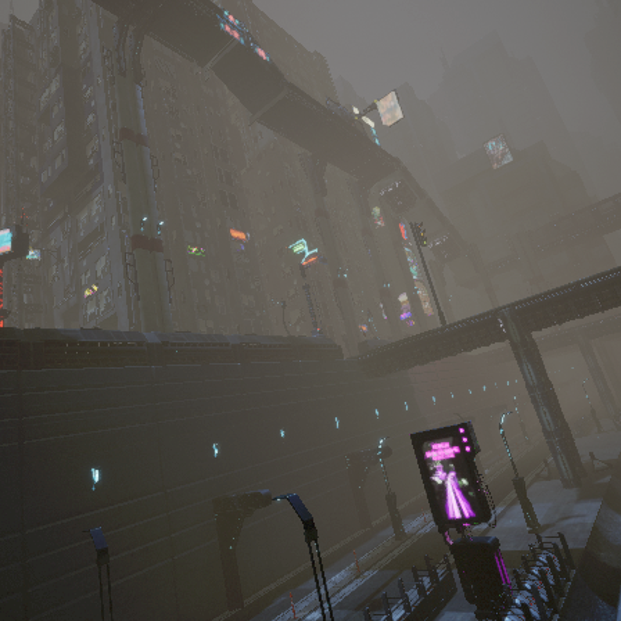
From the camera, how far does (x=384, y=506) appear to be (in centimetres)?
3479

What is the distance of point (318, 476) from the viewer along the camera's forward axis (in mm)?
29866

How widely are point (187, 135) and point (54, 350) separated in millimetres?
36071

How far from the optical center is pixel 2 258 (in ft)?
96.9

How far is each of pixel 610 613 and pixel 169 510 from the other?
58.1 ft

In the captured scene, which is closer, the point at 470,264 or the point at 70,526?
the point at 70,526

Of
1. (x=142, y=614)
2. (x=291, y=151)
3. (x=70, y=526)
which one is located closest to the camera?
(x=70, y=526)

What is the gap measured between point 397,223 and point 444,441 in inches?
2197

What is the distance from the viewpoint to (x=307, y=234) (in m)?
58.1

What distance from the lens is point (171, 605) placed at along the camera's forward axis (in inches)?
789

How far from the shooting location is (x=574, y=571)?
17.1 meters

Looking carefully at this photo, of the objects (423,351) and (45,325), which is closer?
(423,351)

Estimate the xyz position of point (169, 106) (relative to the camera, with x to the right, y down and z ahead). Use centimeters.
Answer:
(-1498, -2186, 4585)

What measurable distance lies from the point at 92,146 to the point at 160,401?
95.7 feet

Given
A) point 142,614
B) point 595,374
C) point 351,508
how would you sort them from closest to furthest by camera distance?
1. point 142,614
2. point 351,508
3. point 595,374

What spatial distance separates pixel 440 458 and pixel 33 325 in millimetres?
42988

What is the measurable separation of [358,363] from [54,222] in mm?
34330

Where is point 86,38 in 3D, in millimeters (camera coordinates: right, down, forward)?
(-22508, -27468, 42857)

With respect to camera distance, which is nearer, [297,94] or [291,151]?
[297,94]

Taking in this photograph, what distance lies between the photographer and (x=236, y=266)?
149 feet

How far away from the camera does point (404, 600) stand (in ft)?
50.0

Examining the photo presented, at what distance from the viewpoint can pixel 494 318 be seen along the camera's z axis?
31.7 m

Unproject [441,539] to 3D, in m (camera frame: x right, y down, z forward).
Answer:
(7.08, 12.33, 24.85)
